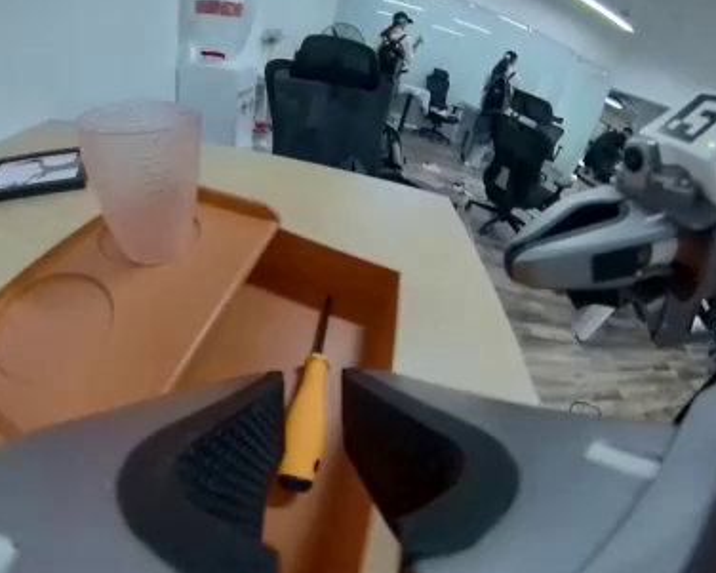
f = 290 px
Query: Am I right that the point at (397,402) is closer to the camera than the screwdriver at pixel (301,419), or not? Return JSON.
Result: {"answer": true}
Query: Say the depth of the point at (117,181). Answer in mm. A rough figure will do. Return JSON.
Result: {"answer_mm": 112}
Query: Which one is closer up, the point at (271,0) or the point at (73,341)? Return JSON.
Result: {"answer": "point at (73,341)"}
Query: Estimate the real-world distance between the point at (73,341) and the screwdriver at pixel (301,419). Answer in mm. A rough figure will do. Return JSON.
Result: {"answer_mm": 143}
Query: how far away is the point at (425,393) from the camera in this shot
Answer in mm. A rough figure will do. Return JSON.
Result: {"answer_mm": 85}
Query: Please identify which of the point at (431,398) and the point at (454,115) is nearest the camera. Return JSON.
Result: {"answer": "point at (431,398)"}
